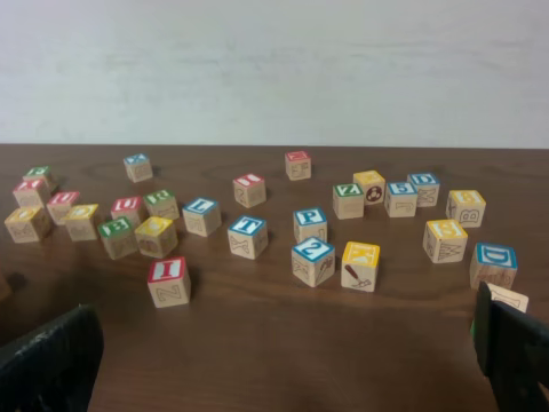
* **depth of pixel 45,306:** 347 millimeters
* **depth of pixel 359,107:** 575 millimeters
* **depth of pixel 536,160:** 528 millimeters
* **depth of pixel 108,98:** 650 millimeters
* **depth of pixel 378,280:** 343 millimeters
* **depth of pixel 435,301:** 317 millimeters
